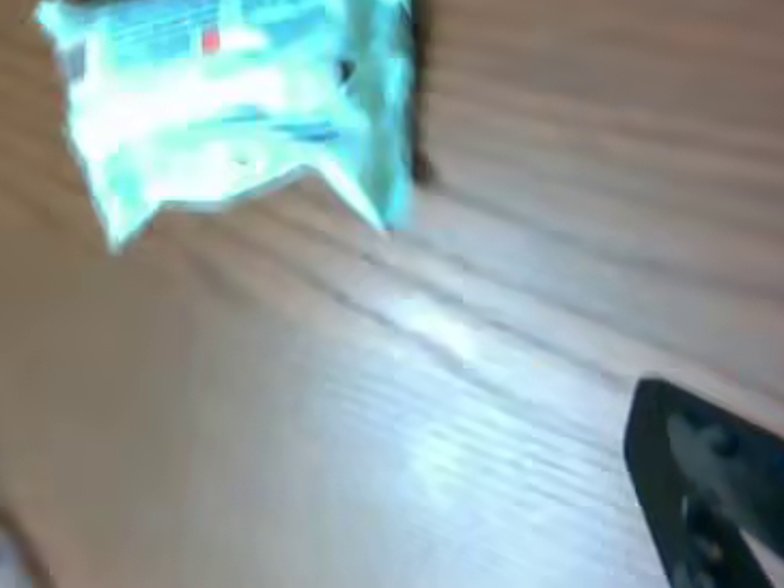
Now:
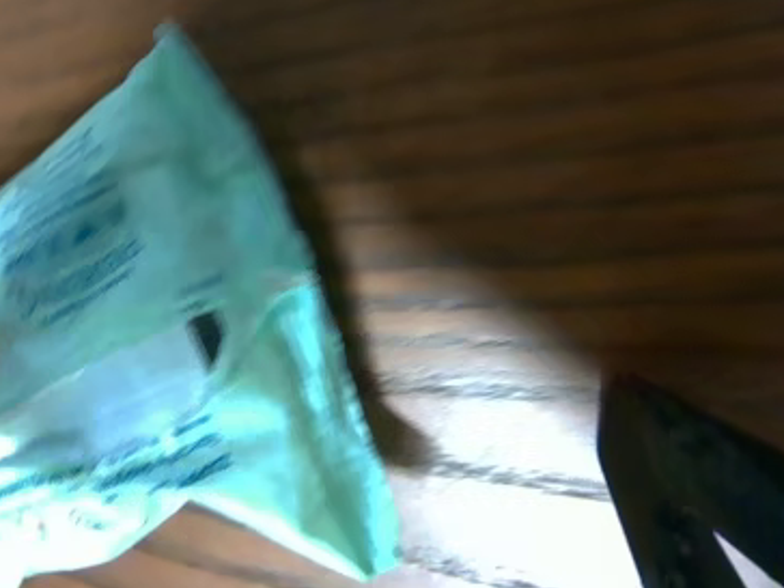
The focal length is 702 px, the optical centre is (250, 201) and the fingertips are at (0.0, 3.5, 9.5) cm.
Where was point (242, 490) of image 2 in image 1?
[336, 155]
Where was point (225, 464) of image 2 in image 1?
[332, 136]
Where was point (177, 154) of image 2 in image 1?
out of view
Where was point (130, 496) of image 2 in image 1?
[272, 142]
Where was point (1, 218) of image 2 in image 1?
out of view
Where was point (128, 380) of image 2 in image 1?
[295, 79]
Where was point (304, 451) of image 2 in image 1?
[372, 150]
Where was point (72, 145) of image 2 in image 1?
out of view
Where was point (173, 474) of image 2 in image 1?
[302, 133]
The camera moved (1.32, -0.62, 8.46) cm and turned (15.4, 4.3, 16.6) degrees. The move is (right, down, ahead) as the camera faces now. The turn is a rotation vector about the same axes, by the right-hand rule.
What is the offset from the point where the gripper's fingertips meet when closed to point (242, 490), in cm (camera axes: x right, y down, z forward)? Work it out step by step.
In image 1: (336, 155)
Lens distortion: small
Corrected for the turn = (336, 155) rotated by (-15.4, -4.3, -16.6) degrees = (295, 327)
Parallax in y = 327 - 490 = -163 px
Pixels from centre = 327 - 201 = 126 px
Depth = (focal length * move down - pixels from centre * move ahead) / parallax = (702 * (-0.62) - 126 * 8.46) / (-163) = (-435.24 - 1065.96) / (-163) = -1501.2 / (-163) = 9.2 cm
Right of the camera = (x - centre x) * depth / focal length = (242 - 250) * 9.2 / 702 = -0.1 cm
Down from the camera = (y - centre y) * depth / focal length = (490 - 201) * 9.2 / 702 = 3.8 cm
Offset = (right, down, depth) - fingertips = (-0.1, 3.8, 9.2) - (0.0, 3.5, 9.5) = (-0.1, 0.3, -0.3) cm
If I closed now, would that point be between the fingertips? yes
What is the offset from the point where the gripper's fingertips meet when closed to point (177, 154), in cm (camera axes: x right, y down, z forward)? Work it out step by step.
In image 1: out of view, so can't triangulate
Depth by eye: about 10.3 cm
Right of the camera = (x - centre x) * depth / focal length = (177 - 250) * 10.3 / 702 = -1.1 cm
Down from the camera = (y - centre y) * depth / focal length = (154 - 201) * 10.3 / 702 = -0.7 cm
Offset = (right, down, depth) - fingertips = (-1.1, -0.7, 10.3) - (0.0, 3.5, 9.5) = (-1.1, -4.2, 0.8) cm
If I closed now, would that point be between the fingertips? no
